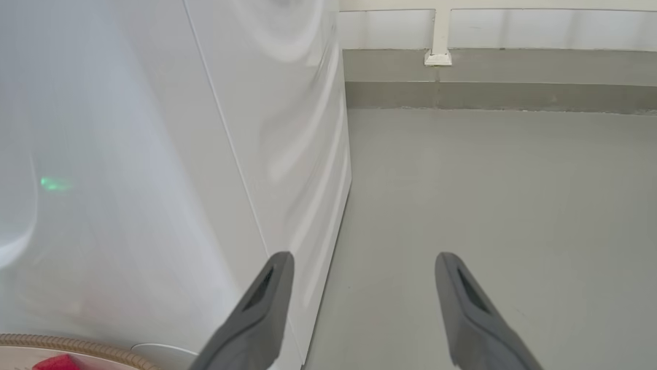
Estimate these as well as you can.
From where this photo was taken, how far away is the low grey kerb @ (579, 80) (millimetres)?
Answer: 892
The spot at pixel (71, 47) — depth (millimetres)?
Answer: 162
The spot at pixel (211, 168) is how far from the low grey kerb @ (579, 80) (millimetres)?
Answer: 1003
